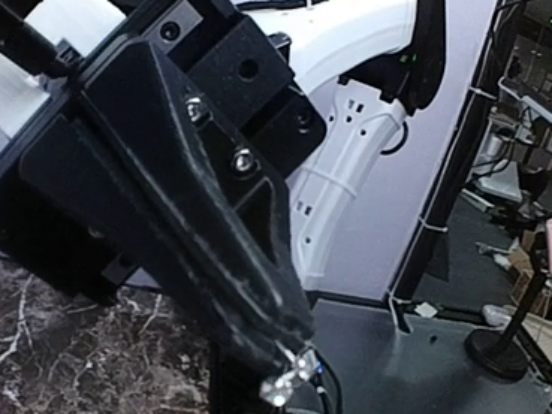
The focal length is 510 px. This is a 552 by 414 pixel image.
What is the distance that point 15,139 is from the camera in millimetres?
135

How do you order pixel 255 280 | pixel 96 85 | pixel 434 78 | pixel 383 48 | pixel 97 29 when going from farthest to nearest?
1. pixel 434 78
2. pixel 383 48
3. pixel 97 29
4. pixel 96 85
5. pixel 255 280

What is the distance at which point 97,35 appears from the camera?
141 millimetres

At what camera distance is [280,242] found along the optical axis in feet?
0.398

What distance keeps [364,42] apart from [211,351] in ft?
1.276

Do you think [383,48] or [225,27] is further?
[383,48]

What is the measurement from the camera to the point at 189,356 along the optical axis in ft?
1.826

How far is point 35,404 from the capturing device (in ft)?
1.376

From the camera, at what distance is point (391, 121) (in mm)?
451

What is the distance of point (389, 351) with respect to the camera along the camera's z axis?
67.4 cm

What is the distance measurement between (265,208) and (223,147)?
0.064 feet

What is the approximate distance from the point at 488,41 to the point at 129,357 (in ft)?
1.954

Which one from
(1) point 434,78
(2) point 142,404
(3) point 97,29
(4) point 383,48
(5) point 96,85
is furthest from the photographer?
(2) point 142,404

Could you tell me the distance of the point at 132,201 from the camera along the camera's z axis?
0.100 metres

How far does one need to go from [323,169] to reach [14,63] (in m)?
0.350

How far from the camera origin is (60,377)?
1.519 ft

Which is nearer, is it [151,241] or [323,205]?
[151,241]

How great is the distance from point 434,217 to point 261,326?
67.8 centimetres

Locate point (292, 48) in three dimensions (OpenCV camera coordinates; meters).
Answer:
(0.010, -0.091, 0.288)

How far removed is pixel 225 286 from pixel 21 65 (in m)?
0.086

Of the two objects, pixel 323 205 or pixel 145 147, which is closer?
pixel 145 147

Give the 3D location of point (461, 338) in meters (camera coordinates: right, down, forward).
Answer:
(0.294, 0.204, 0.757)

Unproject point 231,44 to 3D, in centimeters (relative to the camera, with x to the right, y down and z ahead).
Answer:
(-1.3, -4.8, 14.5)
